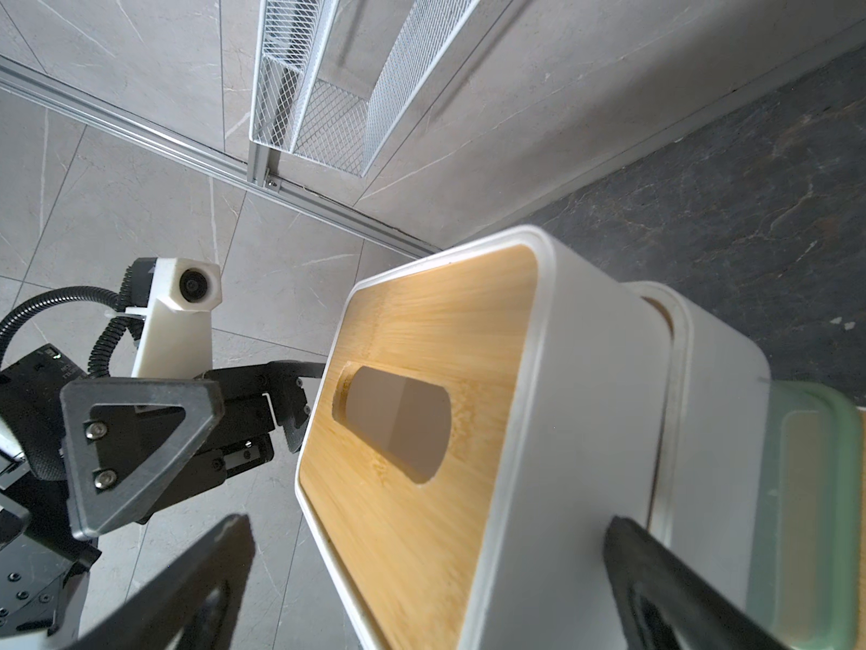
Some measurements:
Operator: How far off is the top box seen at 494,394 from the fingertips in each gripper direction (centimeters)? Round it. Count right and up and forward as positive.
Robot: (1, 3, 1)
Operator: What distance lies between the pale green box seen at 810,478 and the tips of the gripper (centimeters)? Round it.
Robot: 20
